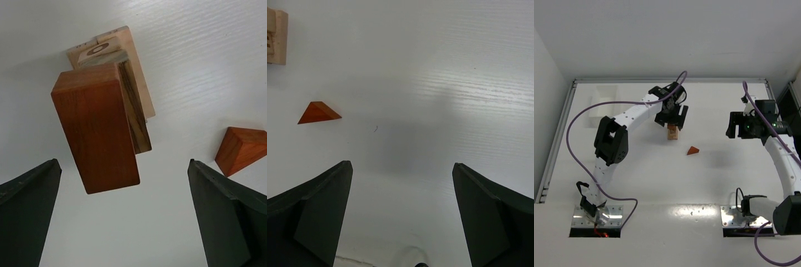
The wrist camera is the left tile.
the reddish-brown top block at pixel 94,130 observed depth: 11.5 centimeters.
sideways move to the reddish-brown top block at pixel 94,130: 1.1 centimeters left.
